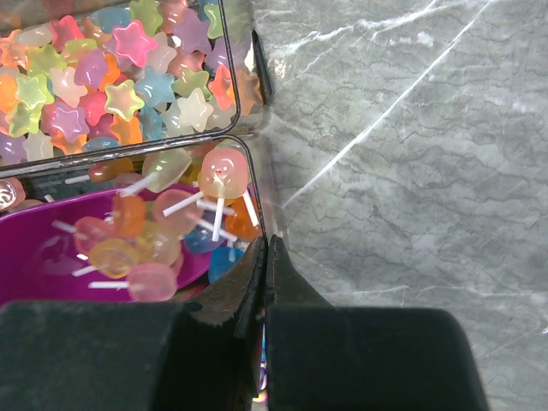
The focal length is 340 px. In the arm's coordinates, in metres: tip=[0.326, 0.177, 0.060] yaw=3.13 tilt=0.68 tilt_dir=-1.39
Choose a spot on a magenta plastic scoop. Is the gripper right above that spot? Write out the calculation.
Magenta plastic scoop: at (38, 260)
Going straight down, the gripper lands at: (285, 217)
Gap right in the image ≈ -0.114 m
Gap up in the image ≈ -0.013 m
Image right, in the arm's axes = (cos(yaw), sin(yaw)) = (cos(3.13), sin(3.13)) = (-1.000, 0.012)
Image up, in the arm's axes = (-sin(yaw), cos(yaw)) = (-0.012, -1.000)
Move = gap right * image right + gap up * image up = -0.114 * (-1.000, 0.012) + (-0.013) * (-0.012, -1.000) = (0.114, 0.012) m
New position = tip + move = (0.326, 0.177) + (0.114, 0.012) = (0.440, 0.189) m
Distance to move = sqrt(0.114^2 + 0.012^2) = 0.115 m
Lined up (within 0.02 m)? 0.115 >= 0.02, so no
